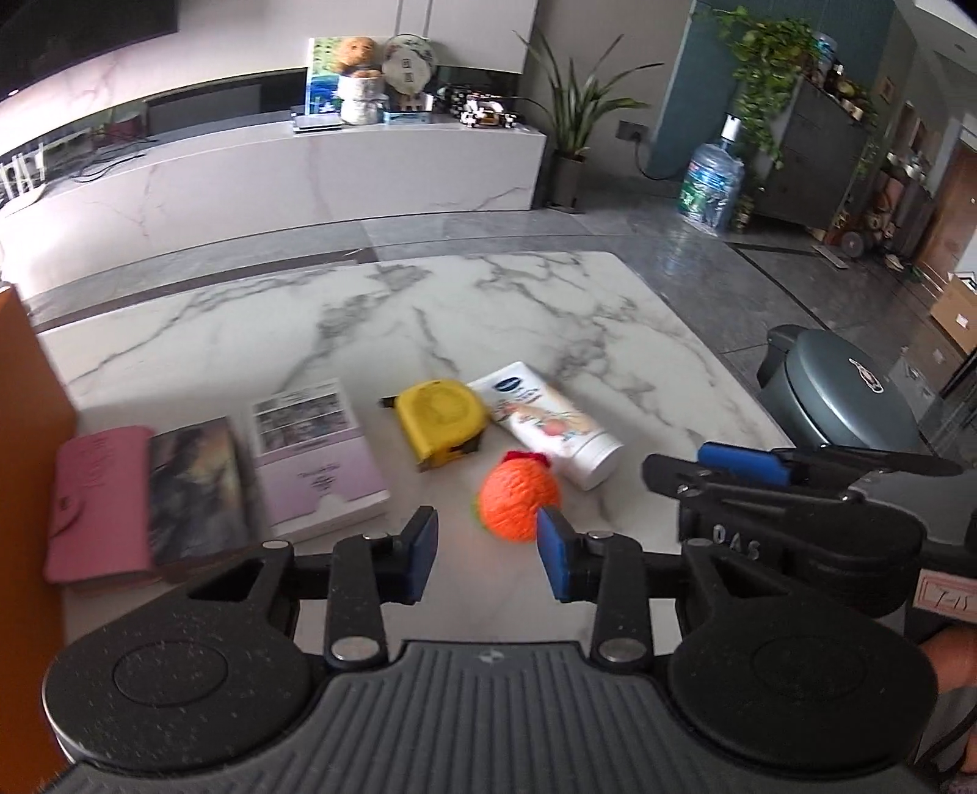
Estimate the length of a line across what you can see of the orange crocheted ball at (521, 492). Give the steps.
Actual span: about 4.6 cm
Opposite edges: (492, 531), (546, 460)
Apparent span = sqrt((546 - 492)^2 + (531 - 460)^2) = 89 px
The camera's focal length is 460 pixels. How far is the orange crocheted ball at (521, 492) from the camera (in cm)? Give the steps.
Distance from the camera = focal length * actual span / apparent span = 460 * 4.6 / 89 = 23.8 cm
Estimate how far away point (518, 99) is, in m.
1.433
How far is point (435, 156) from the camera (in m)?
1.284
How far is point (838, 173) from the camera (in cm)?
202.2
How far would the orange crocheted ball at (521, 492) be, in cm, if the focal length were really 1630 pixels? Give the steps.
Distance from the camera = focal length * actual span / apparent span = 1630 * 4.6 / 89 = 84.2 cm
